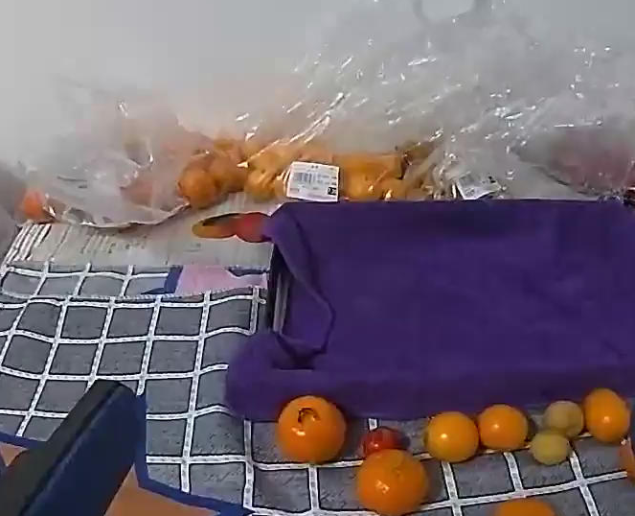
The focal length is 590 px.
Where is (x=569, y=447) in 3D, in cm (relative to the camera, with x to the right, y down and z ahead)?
(15.8, 12.5, 34.1)

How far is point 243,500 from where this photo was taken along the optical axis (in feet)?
1.09

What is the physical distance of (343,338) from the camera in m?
0.44

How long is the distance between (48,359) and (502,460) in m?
0.35

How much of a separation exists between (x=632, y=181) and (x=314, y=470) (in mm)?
432

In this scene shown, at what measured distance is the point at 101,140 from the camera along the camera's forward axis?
46.3 cm

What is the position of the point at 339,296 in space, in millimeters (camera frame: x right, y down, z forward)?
(18, 32, 478)

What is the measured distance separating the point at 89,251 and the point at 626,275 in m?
0.50

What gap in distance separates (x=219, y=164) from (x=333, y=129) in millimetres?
129

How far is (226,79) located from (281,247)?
0.803 feet

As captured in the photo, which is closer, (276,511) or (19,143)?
(276,511)

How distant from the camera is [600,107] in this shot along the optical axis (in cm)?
48.1

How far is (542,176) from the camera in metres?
0.56

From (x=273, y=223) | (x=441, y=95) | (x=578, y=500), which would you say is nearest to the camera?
(x=578, y=500)

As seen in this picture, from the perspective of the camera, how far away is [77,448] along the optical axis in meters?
0.09

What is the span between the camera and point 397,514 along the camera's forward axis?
0.32 metres

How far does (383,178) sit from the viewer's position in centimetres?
57.9

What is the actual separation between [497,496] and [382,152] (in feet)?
1.23

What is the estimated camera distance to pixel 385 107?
0.57 m

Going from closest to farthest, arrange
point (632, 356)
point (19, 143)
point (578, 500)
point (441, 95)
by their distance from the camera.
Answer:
point (578, 500), point (632, 356), point (441, 95), point (19, 143)

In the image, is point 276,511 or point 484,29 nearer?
point 276,511

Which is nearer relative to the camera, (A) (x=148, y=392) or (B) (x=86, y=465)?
(B) (x=86, y=465)

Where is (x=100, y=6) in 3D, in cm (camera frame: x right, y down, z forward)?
(-24.3, -26.6, 57.0)
